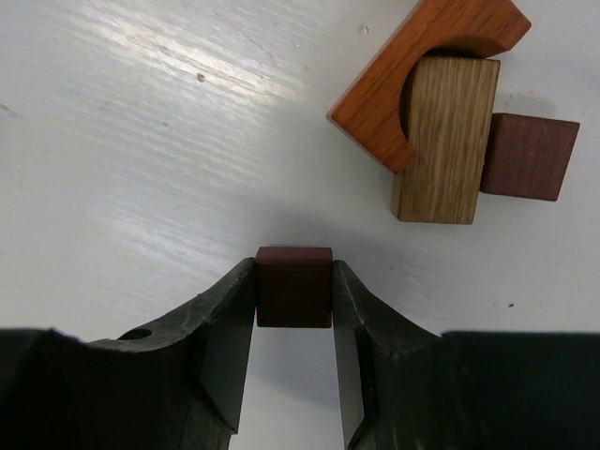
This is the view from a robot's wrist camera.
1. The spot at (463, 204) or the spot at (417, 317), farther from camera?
the spot at (417, 317)
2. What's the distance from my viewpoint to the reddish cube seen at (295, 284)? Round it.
0.14m
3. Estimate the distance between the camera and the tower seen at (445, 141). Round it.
0.13m
